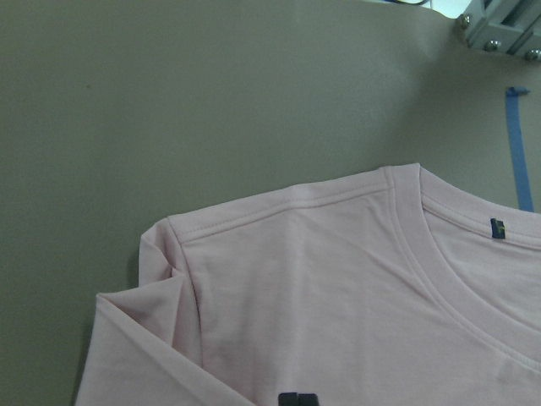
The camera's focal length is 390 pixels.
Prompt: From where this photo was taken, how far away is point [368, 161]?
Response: Measured from the camera, point [368, 161] is 9.5 inches away.

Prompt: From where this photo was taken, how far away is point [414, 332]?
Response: Measured from the camera, point [414, 332] is 8.0 inches away.

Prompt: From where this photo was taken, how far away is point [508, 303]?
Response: Measured from the camera, point [508, 303] is 8.5 inches away.

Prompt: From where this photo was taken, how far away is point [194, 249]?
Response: Measured from the camera, point [194, 249] is 8.0 inches away.

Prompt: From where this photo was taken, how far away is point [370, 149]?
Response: Measured from the camera, point [370, 149] is 9.6 inches away.

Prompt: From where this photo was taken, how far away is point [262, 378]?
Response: Measured from the camera, point [262, 378] is 7.2 inches away.

